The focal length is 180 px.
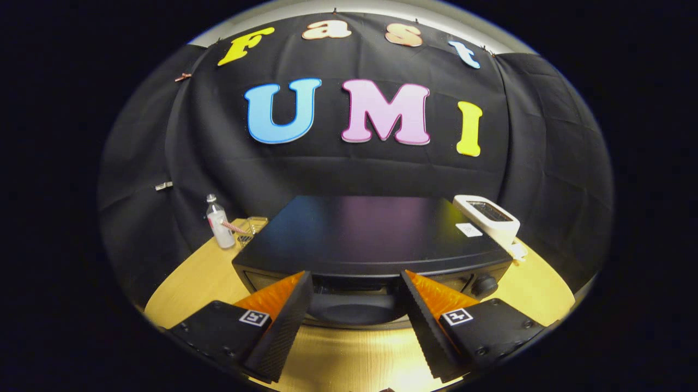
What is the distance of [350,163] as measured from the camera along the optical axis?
67.5 centimetres

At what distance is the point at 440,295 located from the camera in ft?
0.300

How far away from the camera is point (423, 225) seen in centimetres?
23.2

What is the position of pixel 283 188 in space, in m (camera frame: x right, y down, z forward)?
(-0.287, -0.068, 0.678)

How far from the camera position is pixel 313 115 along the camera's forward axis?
23.35 inches

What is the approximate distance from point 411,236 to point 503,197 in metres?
1.005

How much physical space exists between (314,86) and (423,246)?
724mm

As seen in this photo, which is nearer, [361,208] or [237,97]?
[361,208]

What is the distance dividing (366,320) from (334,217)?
0.553 ft

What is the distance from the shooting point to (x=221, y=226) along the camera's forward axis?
39.6cm

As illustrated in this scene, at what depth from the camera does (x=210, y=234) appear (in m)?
0.659

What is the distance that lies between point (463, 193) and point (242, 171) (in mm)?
1007

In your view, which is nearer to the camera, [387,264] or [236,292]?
[387,264]

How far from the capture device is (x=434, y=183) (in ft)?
2.389

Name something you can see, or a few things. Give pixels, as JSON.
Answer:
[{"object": "worktop", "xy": [349, 354]}]

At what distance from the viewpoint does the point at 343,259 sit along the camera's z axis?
0.553 feet

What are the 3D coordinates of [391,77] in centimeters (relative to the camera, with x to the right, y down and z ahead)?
(15.2, -60.0, 54.8)
